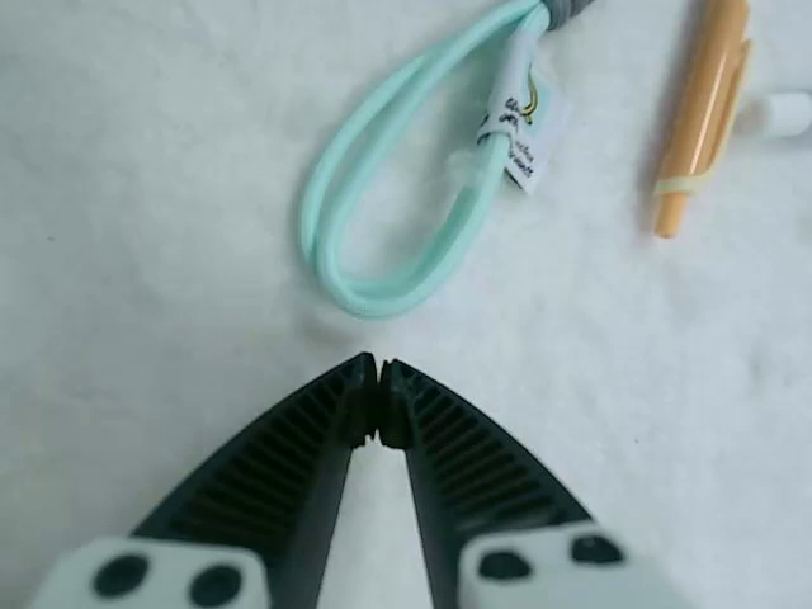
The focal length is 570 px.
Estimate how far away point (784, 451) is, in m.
0.18
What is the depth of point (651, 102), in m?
0.17
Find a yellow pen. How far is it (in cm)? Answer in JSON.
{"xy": [698, 114], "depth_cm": 16.7}
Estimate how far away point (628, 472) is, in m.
0.17
